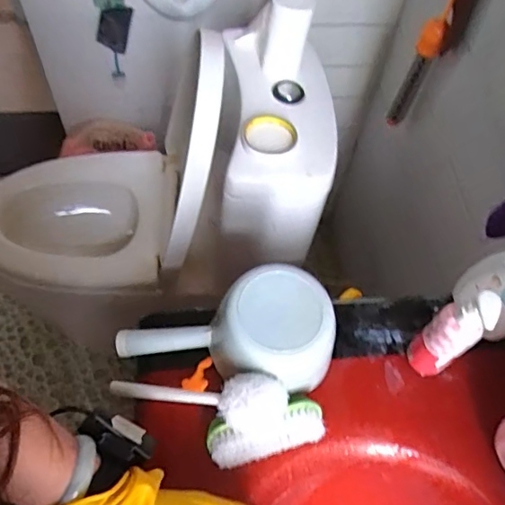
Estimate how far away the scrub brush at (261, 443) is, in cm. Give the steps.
Edge pixels: (206, 446), (323, 419)
True size parallel to the image plane ≈ 13.3 cm
Size in the image = √((323 - 206)² + (446 - 419)²) = 120 px
Focal length ≈ 510 px
Depth = focal length · true size / size in the image = 510 · 13.3 / 120 = 56.5 cm
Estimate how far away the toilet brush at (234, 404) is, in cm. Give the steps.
Edge pixels: (113, 393), (281, 383)
True size parallel to the image plane ≈ 18.8 cm
Size in the image = √((281 - 113)² + (393 - 383)²) = 168 px
Depth = focal length · true size / size in the image = 510 · 18.8 / 168 = 57.1 cm
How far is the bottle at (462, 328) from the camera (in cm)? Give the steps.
Edge pixels: (409, 364), (499, 294)
True size parallel to the image plane ≈ 12.6 cm
Size in the image = √((499 - 409)² + (364 - 294)²) = 114 px
Depth = focal length · true size / size in the image = 510 · 12.6 / 114 = 56.4 cm
